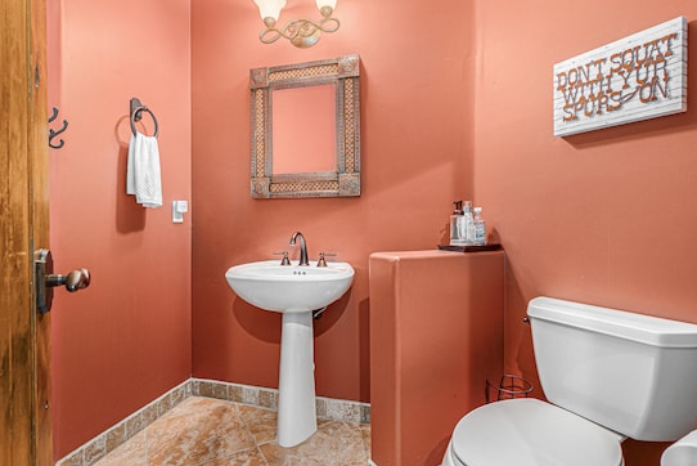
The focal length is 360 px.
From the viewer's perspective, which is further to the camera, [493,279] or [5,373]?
[493,279]

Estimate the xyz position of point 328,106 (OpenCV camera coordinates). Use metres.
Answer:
(-0.11, -0.67, 1.90)

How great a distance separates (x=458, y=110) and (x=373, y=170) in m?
0.51

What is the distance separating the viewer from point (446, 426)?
1.40 meters

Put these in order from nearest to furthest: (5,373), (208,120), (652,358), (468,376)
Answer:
(5,373)
(652,358)
(468,376)
(208,120)

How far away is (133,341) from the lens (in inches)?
67.3

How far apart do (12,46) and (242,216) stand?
1.57 metres

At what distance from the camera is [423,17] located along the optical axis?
180cm

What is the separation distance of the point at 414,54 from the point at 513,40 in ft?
1.50

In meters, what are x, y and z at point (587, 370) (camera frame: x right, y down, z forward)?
(0.74, 0.42, 1.13)

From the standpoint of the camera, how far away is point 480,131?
1.73 meters

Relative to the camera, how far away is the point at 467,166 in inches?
70.3

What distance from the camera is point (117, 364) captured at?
5.34 feet

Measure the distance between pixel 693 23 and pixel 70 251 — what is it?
222cm

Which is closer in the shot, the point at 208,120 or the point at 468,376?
the point at 468,376

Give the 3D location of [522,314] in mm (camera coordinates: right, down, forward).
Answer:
(725, 340, 1517)

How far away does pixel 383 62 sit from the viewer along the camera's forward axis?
1.85 m

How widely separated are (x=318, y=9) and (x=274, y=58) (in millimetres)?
340

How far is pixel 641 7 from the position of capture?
1.16 m

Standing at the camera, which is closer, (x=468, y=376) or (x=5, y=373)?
(x=5, y=373)

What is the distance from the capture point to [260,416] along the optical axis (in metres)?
1.93

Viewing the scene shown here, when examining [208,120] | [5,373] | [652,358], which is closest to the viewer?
[5,373]

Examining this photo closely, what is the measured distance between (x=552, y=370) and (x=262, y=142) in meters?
1.69
